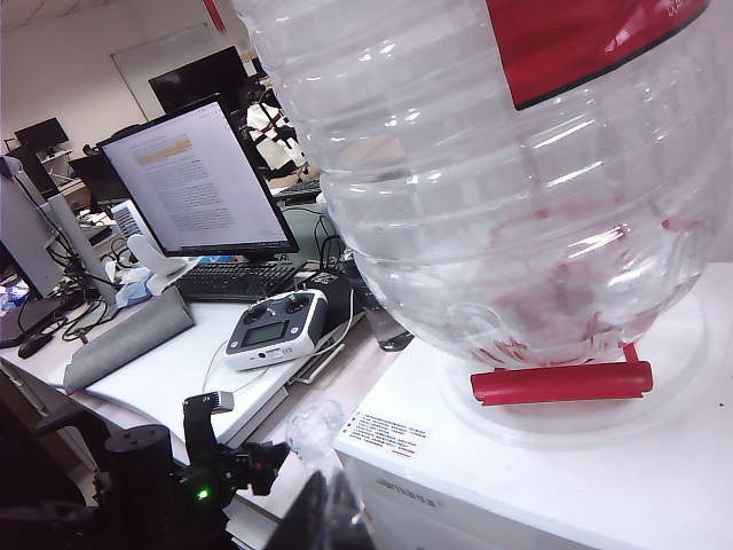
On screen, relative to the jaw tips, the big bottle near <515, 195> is higher.
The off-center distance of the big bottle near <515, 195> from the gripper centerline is 7 centimeters to the right.
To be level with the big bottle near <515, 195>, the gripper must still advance 17 centimeters.
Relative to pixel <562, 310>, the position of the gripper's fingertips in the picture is lower.
